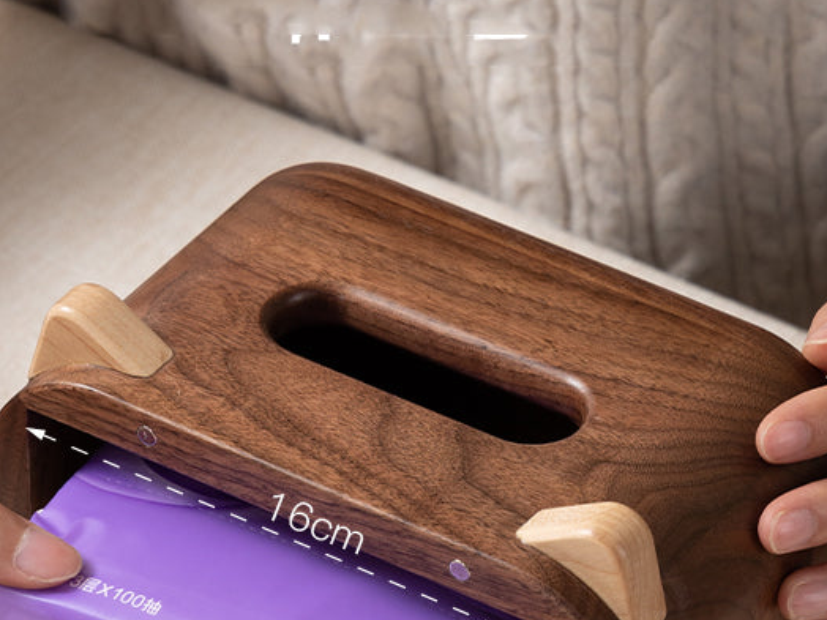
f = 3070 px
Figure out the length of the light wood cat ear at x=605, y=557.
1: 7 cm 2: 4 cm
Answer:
2
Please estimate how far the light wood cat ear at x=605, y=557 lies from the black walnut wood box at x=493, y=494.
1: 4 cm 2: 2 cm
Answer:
1
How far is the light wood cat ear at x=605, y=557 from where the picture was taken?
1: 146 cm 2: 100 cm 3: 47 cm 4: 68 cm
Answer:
4
